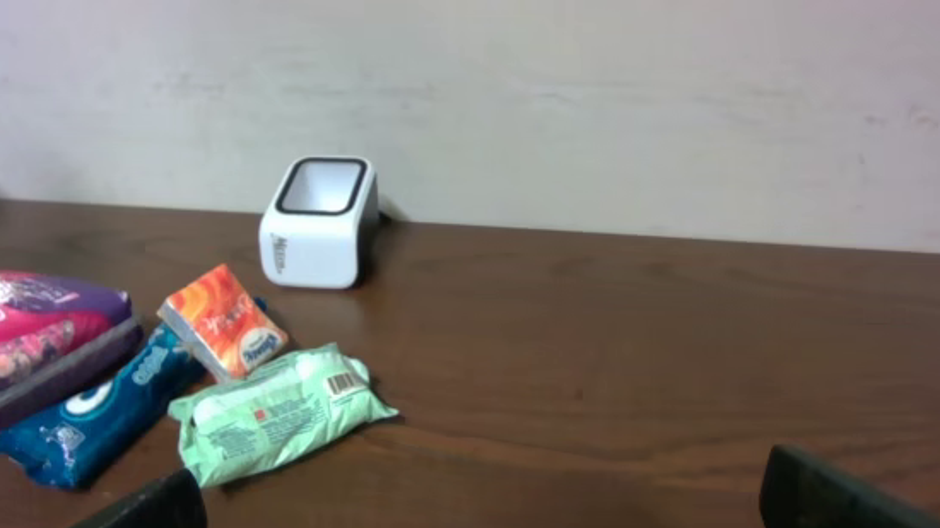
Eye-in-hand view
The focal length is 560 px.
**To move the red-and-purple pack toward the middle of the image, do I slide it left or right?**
Right.

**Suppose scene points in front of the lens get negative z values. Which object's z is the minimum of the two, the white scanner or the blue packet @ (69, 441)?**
The white scanner.

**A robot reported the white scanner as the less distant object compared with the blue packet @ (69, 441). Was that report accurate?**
No.

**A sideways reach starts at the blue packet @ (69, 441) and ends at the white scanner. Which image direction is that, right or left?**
Right.

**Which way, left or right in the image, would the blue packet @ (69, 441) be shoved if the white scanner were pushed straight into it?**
Left.

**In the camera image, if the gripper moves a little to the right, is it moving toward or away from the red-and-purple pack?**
Away from.

